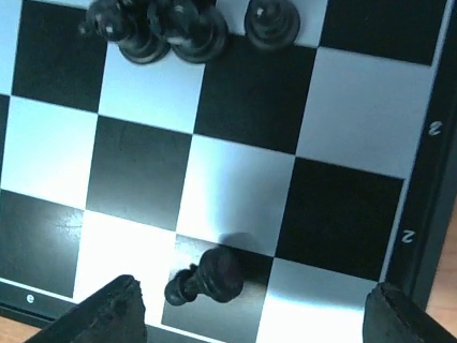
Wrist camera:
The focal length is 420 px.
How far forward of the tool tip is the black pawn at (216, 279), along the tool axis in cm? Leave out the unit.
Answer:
2
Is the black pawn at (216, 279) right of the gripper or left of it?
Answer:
left
